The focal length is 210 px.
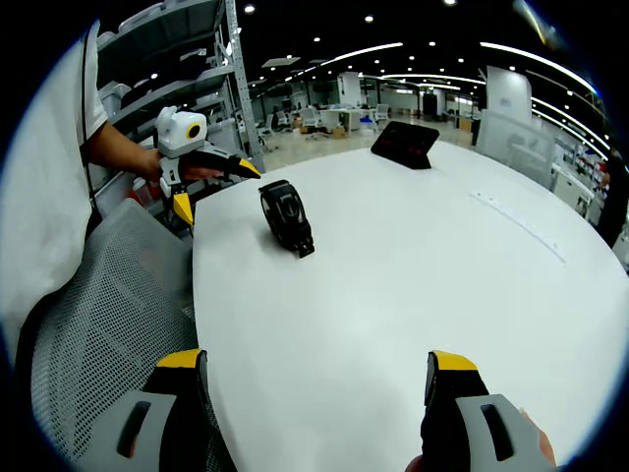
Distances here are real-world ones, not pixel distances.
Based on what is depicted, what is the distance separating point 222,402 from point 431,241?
13.05 inches

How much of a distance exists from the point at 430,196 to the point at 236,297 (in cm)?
39.9

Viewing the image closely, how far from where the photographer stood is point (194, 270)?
0.925 feet

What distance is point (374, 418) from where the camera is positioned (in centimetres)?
12.6

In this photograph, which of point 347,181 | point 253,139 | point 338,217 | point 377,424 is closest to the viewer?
point 377,424

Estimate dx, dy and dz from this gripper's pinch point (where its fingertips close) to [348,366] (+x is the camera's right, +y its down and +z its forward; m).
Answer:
(0.024, 0.044, 0.041)

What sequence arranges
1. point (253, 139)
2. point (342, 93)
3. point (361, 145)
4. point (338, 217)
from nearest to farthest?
point (338, 217) → point (253, 139) → point (361, 145) → point (342, 93)

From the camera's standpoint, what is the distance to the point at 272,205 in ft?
0.897

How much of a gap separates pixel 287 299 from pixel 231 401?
0.427 feet

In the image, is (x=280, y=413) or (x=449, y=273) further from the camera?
(x=449, y=273)

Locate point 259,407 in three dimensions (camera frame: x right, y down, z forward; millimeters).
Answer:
(-51, 140, 140)

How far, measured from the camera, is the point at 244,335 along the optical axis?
19.8cm

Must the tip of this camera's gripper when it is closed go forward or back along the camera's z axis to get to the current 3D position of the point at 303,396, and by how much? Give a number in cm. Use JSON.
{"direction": "forward", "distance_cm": 2.3}

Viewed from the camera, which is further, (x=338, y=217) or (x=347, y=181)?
(x=347, y=181)

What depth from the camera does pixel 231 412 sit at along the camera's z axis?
0.442 feet

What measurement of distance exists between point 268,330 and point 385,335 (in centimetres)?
11.9

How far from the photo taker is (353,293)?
0.228 metres

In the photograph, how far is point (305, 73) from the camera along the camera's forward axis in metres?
4.278

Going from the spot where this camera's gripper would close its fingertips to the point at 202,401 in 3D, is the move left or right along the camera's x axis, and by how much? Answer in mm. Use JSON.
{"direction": "left", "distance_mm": 54}

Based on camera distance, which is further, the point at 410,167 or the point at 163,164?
the point at 410,167

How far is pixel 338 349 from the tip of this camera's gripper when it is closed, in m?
0.066

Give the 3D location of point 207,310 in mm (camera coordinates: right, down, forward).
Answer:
(-136, 75, 226)

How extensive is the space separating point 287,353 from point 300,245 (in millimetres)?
146

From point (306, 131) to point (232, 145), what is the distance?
3.901 meters

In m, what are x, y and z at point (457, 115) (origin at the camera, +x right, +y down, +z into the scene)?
(3.688, -3.538, 3.696)

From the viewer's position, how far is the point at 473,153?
64.2 cm

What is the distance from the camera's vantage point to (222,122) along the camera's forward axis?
93.4 centimetres
